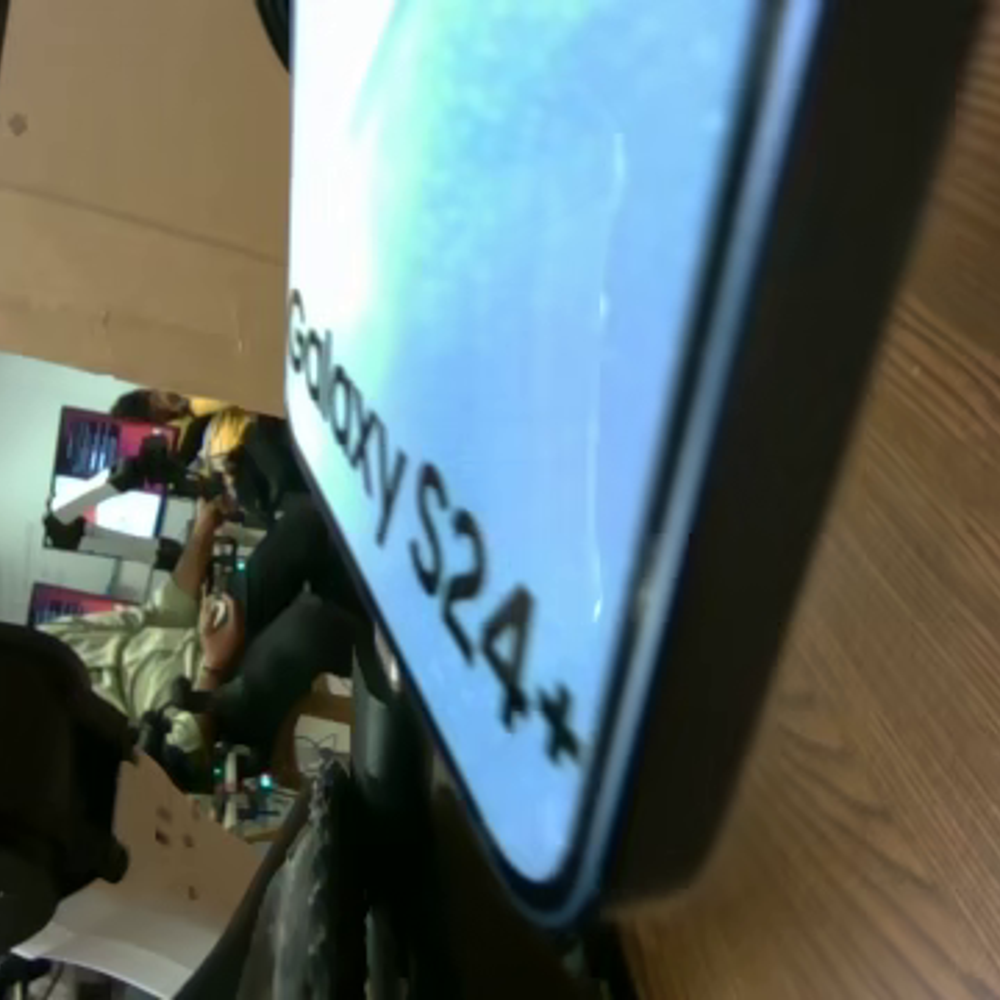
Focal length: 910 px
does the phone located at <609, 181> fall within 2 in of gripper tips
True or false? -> False
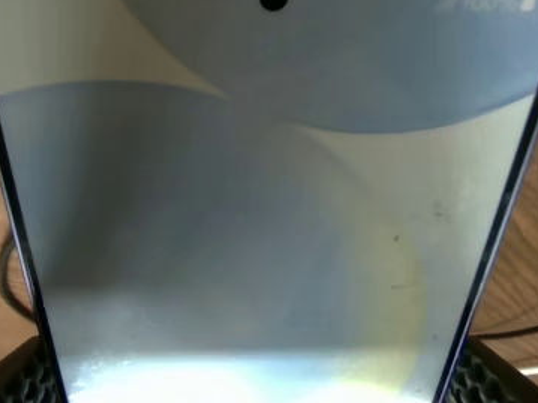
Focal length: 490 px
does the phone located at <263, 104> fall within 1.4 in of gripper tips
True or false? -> False
